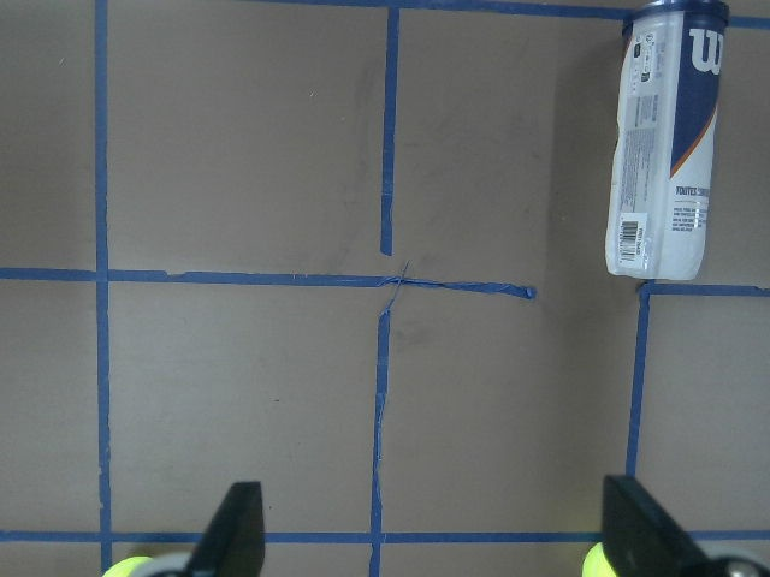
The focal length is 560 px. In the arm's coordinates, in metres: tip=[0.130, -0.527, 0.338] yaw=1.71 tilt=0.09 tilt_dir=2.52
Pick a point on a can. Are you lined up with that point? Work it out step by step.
Can: at (675, 36)
Spot straight below the gripper: (380, 342)
Offset right in the picture ≈ 0.222 m
Offset up in the picture ≈ 0.235 m
Picture right, in the arm's axes = (cos(yaw), sin(yaw)) = (cos(1.71), sin(1.71)) = (-0.139, 0.990)
Picture up, in the arm's axes = (-sin(yaw), cos(yaw)) = (-0.990, -0.139)
Move = offset right × picture right + offset up × picture up = 0.222 × (-0.139, 0.990) + 0.235 × (-0.990, -0.139) = (-0.264, 0.187) m
Target = tip + move = (0.130, -0.527) + (-0.264, 0.187) = (-0.134, -0.340) m
Distance to move = √((-0.264)² + 0.187²) = 0.324 m
Lined up (within 0.02 m)? 0.324 ≥ 0.02, so no
